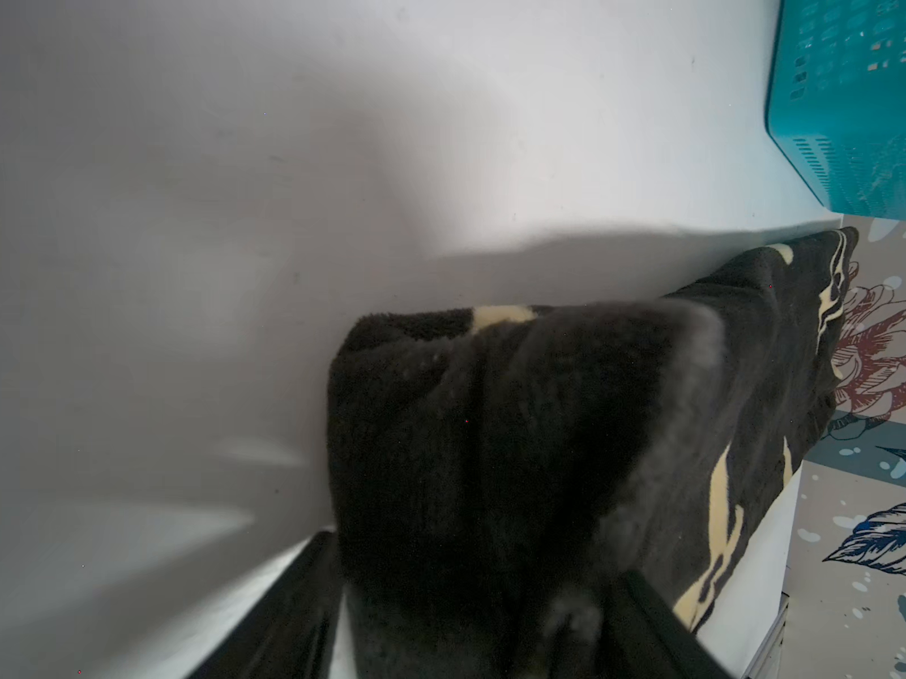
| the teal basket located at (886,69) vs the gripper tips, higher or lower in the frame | higher |
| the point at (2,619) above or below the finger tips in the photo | below |
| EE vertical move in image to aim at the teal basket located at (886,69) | up |
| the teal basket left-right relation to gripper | right |
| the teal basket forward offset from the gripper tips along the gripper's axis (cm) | 21.0 |
